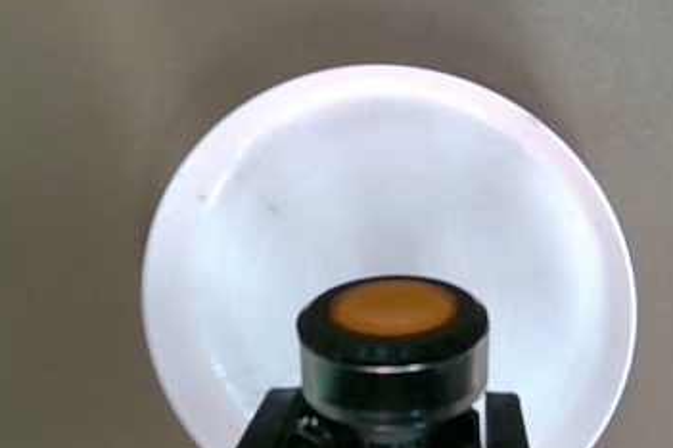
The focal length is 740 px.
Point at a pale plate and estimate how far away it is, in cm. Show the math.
Pixel: (353, 173)
Edge pixels: (145, 258), (632, 269)
Span in the image = √((632 - 145)² + (269 - 258)²) = 487 px
True span ≈ 18.0 cm
Depth = focal length × true span / span in the image = 740 × 18.0 / 487 = 27.4 cm
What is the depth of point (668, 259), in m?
0.278
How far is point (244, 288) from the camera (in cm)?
28.5
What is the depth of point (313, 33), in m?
0.275
